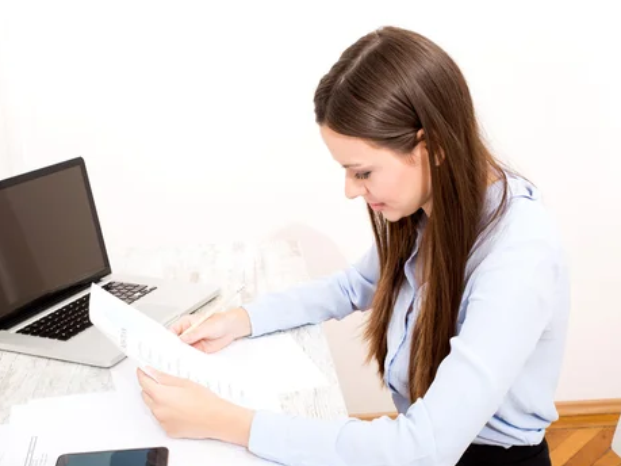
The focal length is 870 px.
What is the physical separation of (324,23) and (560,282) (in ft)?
3.98

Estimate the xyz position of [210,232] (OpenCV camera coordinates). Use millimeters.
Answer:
(-263, -2, 2282)

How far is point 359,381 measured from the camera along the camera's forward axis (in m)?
2.41

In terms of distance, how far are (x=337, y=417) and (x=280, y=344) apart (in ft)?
0.86

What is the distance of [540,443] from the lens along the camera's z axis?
1248 millimetres

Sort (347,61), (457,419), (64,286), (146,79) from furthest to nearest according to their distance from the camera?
1. (146,79)
2. (64,286)
3. (347,61)
4. (457,419)

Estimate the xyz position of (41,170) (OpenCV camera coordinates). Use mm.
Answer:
(-471, -110, 1512)

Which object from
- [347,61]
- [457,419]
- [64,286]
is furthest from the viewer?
[64,286]

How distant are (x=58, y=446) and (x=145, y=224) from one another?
1269 mm

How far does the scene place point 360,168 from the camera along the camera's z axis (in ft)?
3.79

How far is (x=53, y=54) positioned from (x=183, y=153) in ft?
1.30

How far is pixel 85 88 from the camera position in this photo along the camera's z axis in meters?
2.16

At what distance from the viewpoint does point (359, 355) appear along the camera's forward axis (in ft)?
7.81

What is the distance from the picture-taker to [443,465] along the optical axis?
983 millimetres

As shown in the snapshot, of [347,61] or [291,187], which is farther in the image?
[291,187]

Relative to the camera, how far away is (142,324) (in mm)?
1159

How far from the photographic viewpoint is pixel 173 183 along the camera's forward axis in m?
2.24

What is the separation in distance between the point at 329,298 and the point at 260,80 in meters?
0.92

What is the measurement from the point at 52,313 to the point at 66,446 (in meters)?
0.44

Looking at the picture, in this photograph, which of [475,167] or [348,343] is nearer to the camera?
[475,167]

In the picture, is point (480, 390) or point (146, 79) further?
point (146, 79)

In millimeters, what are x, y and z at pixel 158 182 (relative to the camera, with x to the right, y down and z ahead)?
(-391, -131, 2238)

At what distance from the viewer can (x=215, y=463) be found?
98cm
